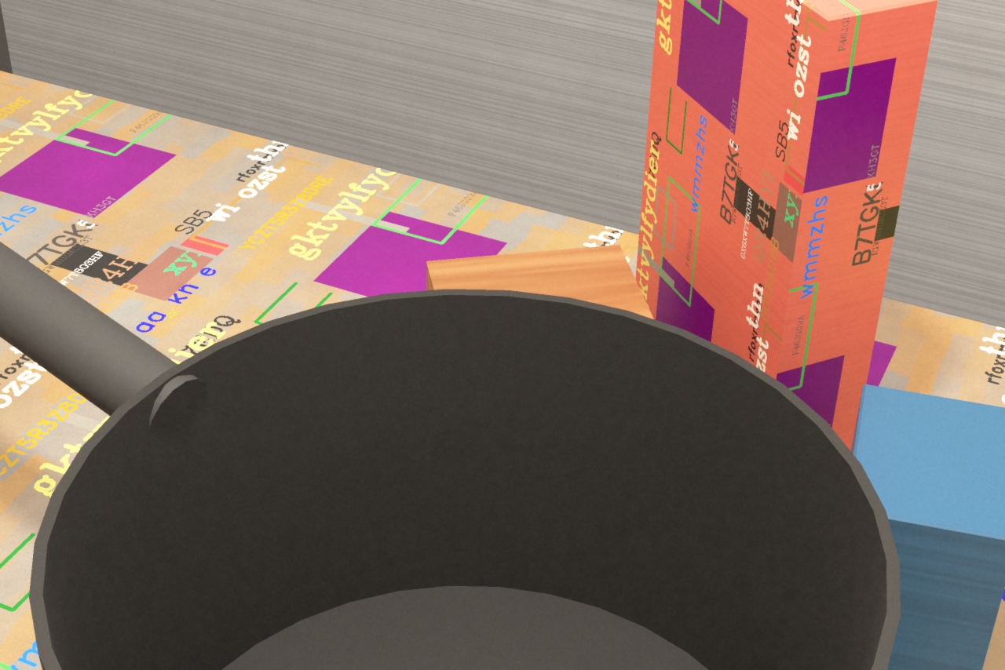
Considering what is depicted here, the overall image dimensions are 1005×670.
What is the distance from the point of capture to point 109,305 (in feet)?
2.144

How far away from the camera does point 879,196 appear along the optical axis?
1.646ft

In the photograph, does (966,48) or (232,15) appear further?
(232,15)

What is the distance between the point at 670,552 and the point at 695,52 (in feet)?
0.534

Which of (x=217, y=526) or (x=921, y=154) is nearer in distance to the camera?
(x=217, y=526)

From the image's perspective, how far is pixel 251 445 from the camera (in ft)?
1.511

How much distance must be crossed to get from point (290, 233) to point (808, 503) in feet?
1.100

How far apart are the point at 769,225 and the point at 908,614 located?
0.414 ft

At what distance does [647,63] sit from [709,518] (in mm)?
451

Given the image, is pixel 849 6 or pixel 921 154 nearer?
pixel 849 6

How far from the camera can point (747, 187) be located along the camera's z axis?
0.517 meters

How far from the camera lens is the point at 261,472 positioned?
1.535 ft

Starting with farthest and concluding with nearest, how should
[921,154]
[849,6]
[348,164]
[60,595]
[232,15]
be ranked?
[232,15] > [921,154] > [348,164] > [849,6] > [60,595]

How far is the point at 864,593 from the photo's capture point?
393mm

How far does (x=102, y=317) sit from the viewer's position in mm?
441

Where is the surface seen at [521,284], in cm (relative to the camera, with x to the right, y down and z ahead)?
(0.7, -1.7, 56.0)

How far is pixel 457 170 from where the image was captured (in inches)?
38.07

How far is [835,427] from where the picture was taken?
554 millimetres

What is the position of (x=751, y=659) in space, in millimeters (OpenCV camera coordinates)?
(73, 94, 473)

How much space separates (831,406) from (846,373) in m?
0.014

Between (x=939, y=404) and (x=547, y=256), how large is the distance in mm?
150

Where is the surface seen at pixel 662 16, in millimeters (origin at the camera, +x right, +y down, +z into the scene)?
(53, -106, 542)

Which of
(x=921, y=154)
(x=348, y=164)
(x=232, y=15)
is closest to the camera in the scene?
(x=348, y=164)
